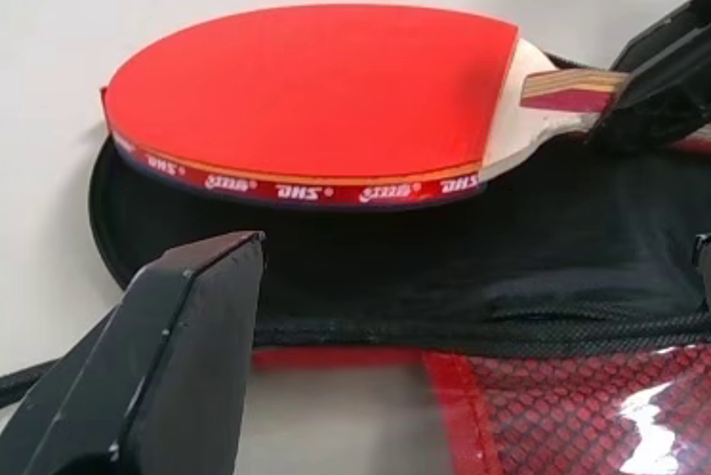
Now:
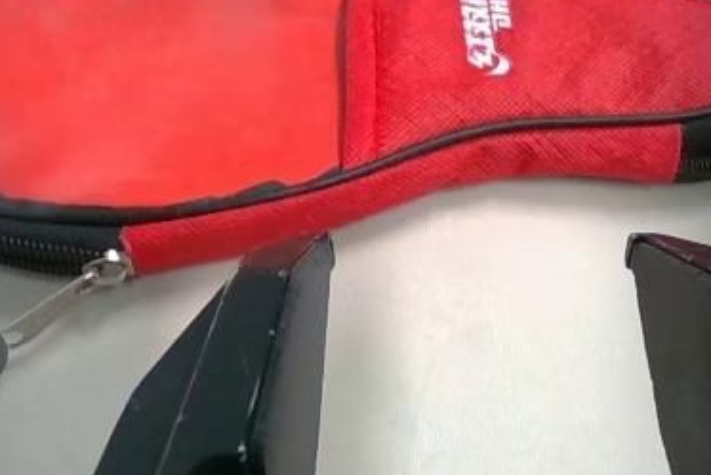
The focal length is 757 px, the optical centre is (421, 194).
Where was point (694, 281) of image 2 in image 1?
on the gripper
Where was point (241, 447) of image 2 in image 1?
on the gripper
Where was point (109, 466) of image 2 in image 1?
on the gripper
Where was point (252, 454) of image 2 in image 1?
on the gripper
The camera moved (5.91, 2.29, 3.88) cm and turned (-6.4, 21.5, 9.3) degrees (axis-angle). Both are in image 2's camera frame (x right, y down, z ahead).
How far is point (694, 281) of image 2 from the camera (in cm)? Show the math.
Match in image 1: it moves with the camera, so can't triangulate
Depth ≈ 8.3 cm
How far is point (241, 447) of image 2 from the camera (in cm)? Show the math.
Match in image 1: it moves with the camera, so can't triangulate
Depth ≈ 6.0 cm
